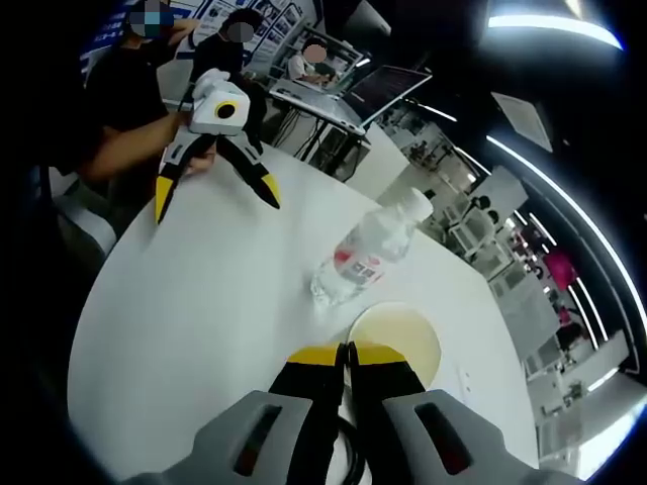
need distance the paper cup at (x=397, y=340) to pixel (x=383, y=166)
Tell me briefly. Straight line: 196.4 cm.
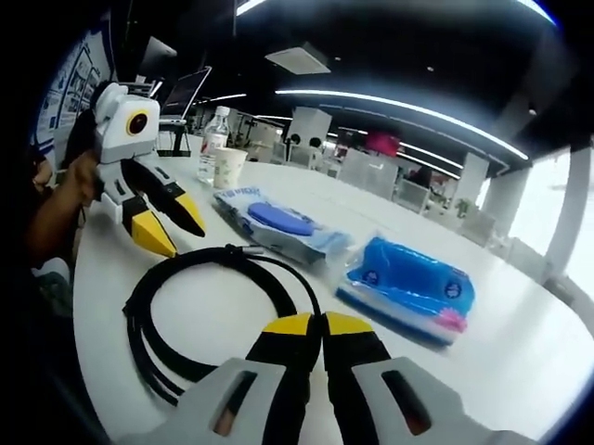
need distance the bottle at (x=214, y=138) to pixel (x=297, y=246)
Tell me briefly. Straight line: 32.2 cm.
